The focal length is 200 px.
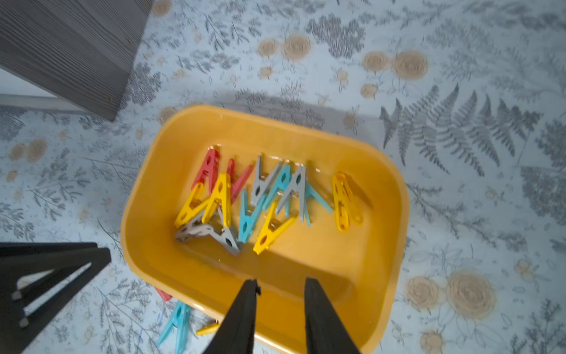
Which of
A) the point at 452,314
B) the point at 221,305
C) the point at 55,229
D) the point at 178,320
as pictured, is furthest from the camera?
the point at 55,229

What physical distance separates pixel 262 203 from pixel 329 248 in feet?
0.286

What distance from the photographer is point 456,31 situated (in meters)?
0.244

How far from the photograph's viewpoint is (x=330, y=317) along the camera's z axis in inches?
2.72

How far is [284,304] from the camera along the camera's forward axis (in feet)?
0.642

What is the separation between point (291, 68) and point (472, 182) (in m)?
0.244

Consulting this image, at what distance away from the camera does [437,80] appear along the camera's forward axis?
235 mm

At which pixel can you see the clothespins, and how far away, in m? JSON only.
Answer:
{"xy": [245, 202], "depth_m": 0.235}

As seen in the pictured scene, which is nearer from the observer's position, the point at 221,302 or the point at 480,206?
the point at 221,302

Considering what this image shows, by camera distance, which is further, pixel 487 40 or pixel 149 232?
pixel 487 40

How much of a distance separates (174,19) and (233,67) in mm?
152

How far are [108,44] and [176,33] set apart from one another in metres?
0.097

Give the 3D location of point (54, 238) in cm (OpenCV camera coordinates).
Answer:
(-32.4, 8.3, 28.4)

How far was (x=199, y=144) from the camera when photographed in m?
0.254

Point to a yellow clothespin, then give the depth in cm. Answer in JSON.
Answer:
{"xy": [341, 202], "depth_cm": 21.8}

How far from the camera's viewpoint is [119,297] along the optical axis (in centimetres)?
24.8

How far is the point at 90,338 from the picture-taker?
0.243 metres

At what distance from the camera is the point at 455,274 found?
19.2cm

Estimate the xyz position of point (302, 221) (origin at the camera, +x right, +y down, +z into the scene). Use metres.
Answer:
(0.024, 0.044, 0.211)
